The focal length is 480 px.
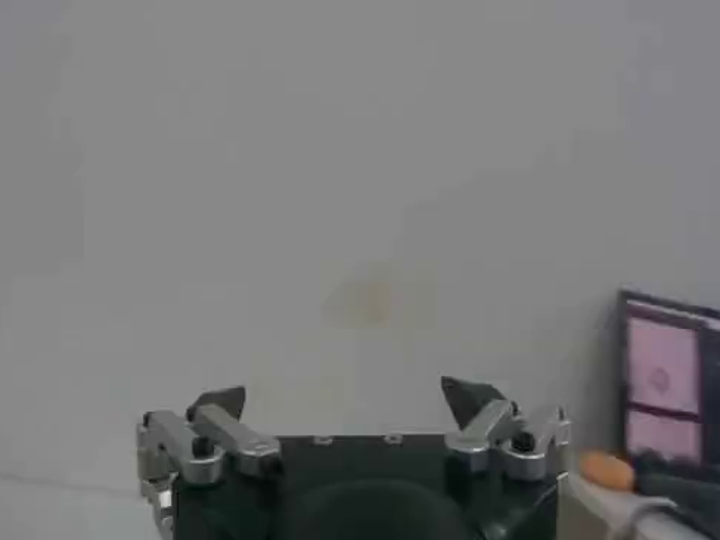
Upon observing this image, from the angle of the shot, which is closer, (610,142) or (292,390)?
(292,390)

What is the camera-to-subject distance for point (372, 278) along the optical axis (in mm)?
645

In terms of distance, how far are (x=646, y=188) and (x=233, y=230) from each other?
0.588 metres

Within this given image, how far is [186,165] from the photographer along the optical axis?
59.1 cm

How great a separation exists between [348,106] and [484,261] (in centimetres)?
27.7

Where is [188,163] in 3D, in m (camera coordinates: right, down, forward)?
(-0.217, -0.134, 0.592)

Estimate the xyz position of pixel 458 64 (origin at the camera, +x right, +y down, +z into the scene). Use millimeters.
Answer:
(129, -273, 652)

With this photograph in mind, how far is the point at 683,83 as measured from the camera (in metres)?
0.723

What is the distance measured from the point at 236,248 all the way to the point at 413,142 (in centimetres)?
27.1

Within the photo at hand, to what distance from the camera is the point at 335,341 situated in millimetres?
640

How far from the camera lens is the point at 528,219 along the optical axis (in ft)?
2.249

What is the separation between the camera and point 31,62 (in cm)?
56.6

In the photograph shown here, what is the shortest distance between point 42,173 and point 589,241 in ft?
2.421

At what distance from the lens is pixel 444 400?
0.676 metres

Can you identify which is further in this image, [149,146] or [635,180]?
[635,180]

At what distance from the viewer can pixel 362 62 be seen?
2.059 feet

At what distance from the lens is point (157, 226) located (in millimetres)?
588

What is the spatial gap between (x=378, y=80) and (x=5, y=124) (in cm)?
47.4

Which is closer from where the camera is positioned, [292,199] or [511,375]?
[292,199]

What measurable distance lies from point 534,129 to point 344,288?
1.118 feet

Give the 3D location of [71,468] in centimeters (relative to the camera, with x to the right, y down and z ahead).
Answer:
(-36.8, 25.3, 57.9)
